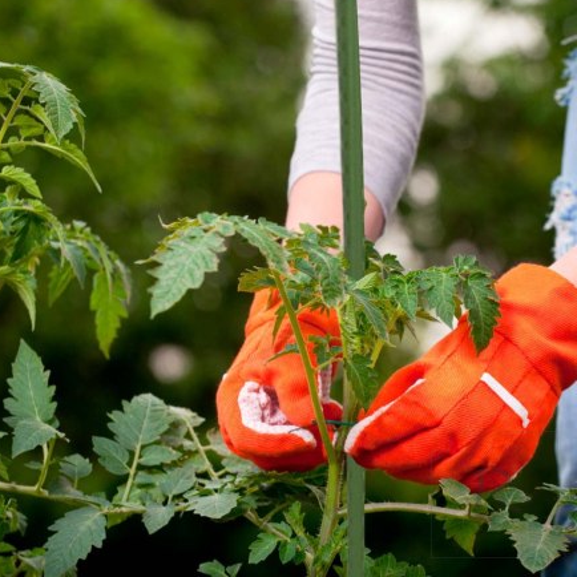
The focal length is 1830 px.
Width across the green leaf @ (29,400), please. Report lengths in metres. Just the number. 0.04
How wide must the gripper open to fit around the orange gardening glove @ (275,391) (metres)? Just the number. 0.10
length the green leaf @ (29,400) please
Report lengths in metres. Just the number. 0.09
From the camera, how far is the green leaf @ (29,400) (metres)? Just the number. 1.49
